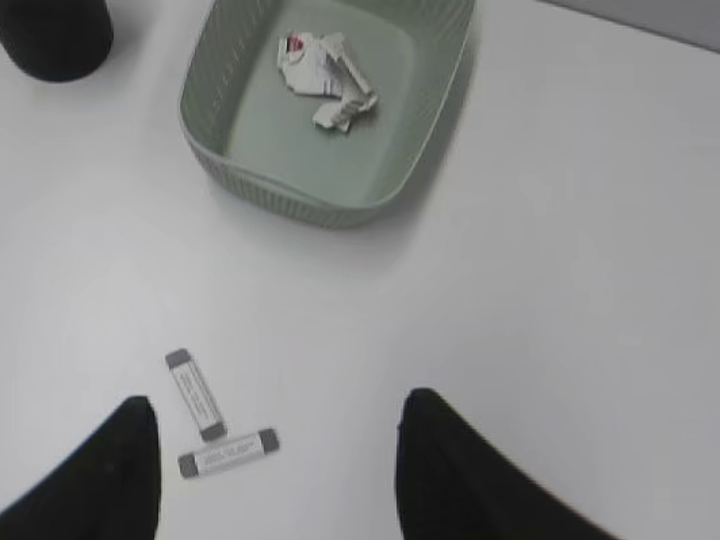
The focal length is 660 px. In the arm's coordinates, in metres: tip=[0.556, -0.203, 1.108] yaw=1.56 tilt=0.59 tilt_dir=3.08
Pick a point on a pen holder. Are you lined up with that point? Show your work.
Pen holder: at (57, 39)
Spot straight below the gripper: (258, 419)
Gap right in the picture ~ -0.129 m
Gap up in the picture ~ 0.246 m
Picture right, in the arm's axes = (cos(yaw), sin(yaw)) = (cos(1.56), sin(1.56)) = (0.011, 1.000)
Picture up, in the arm's axes = (-sin(yaw), cos(yaw)) = (-1.000, 0.011)
Move = gap right * picture right + gap up * picture up = -0.129 * (0.011, 1.000) + 0.246 * (-1.000, 0.011) = (-0.247, -0.126) m
Target = tip + move = (0.556, -0.203) + (-0.247, -0.126) = (0.309, -0.329) m
Length of the move = sqrt((-0.247)**2 + (-0.126)**2) = 0.277 m
Lined up (within 0.02 m)? 0.277 >= 0.02, so no
